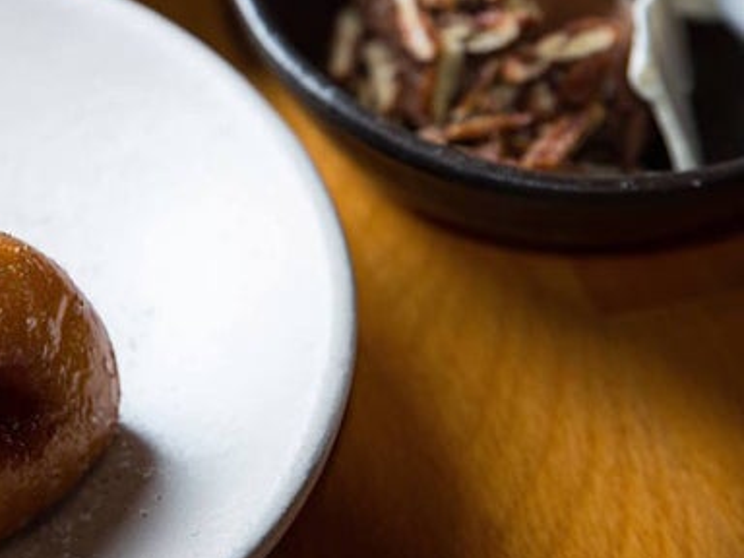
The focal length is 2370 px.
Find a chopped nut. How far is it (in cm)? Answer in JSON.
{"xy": [487, 126], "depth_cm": 58.6}
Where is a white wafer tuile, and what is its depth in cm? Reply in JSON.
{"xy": [663, 68], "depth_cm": 59.2}
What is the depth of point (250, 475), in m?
0.486
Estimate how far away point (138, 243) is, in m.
0.554
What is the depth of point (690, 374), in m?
0.552
